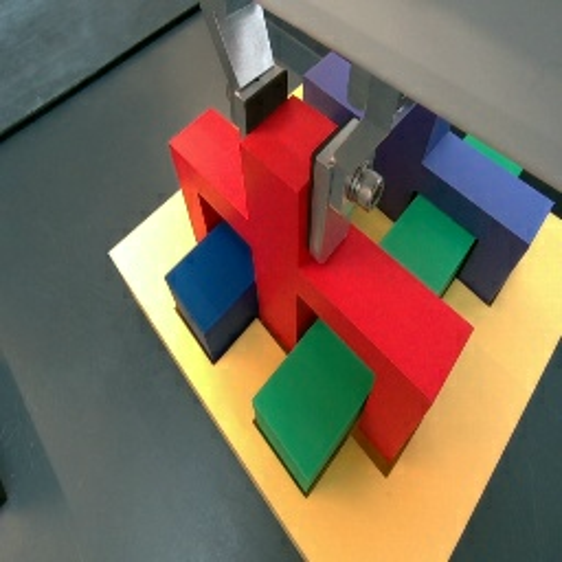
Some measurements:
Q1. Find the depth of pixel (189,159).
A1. It's 6.7 in away.

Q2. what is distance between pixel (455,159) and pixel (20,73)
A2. 16.6 in

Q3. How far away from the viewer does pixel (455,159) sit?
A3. 7.7 in from the camera.

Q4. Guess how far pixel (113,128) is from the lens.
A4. 14.2 in or so.

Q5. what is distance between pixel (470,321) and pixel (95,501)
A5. Around 9.8 in.

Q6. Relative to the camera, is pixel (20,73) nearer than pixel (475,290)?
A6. No

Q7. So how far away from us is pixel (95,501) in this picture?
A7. I'd estimate 8.6 in.

